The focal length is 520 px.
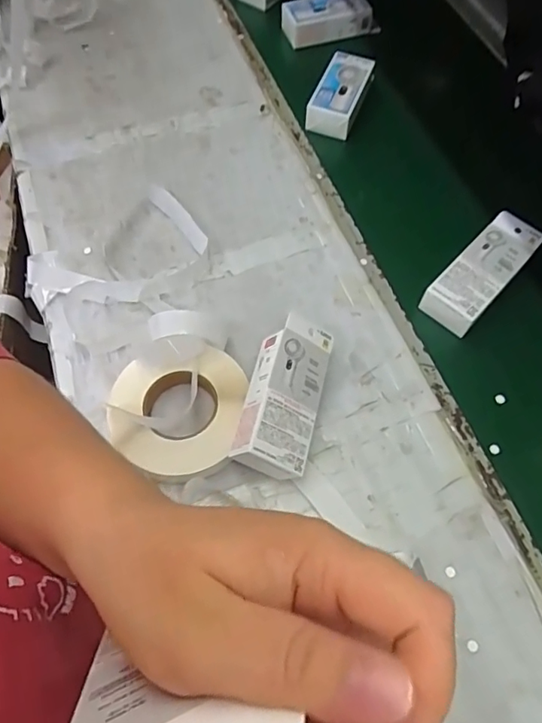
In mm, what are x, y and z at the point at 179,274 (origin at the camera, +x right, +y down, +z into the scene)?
(-121, -115, 688)

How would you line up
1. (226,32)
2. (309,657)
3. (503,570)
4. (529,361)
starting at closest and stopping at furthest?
(309,657)
(503,570)
(529,361)
(226,32)

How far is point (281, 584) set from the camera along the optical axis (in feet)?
0.491

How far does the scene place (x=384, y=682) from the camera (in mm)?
127

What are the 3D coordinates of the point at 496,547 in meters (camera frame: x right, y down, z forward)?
(0.233, 0.193, 0.540)

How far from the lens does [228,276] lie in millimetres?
697

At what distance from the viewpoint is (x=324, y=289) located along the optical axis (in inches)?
26.99

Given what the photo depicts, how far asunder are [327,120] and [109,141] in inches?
13.54

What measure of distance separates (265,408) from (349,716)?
1.357 feet

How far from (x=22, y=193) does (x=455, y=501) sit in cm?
72.5

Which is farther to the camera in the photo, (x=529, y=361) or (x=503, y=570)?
(x=529, y=361)

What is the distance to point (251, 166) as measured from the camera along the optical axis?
79.7cm

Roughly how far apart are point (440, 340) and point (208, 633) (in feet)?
1.935

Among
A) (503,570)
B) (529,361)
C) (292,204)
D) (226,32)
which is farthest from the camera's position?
(226,32)

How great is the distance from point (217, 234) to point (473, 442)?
1.407 feet

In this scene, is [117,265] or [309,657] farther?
[117,265]

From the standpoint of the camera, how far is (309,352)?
0.583 meters

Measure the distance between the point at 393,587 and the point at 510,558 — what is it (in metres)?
0.465

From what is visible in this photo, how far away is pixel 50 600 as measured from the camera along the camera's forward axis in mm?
220

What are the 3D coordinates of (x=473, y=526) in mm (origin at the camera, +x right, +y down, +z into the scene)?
(214, 174, 550)

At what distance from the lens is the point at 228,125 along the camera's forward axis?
0.821m

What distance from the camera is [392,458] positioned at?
22.98 inches

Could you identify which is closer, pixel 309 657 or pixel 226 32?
pixel 309 657
